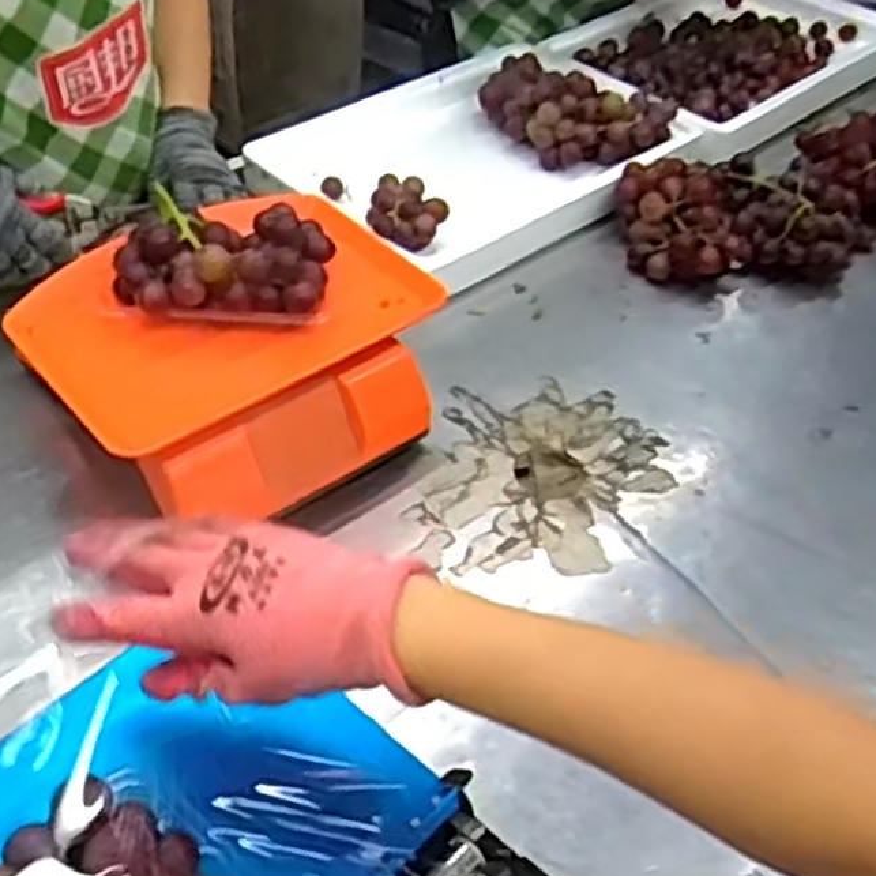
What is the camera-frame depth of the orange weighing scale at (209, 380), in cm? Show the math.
Edge pixels: (9, 309), (444, 307)
True size across the view: about 34.2 cm
Size in pixels = sqrt((444 - 9)^2 + (309 - 307)^2) = 435 px
Focal length: about 1050 px
Depth = focal length * true size / size in pixels = 1050 * 34.2 / 435 = 82.6 cm
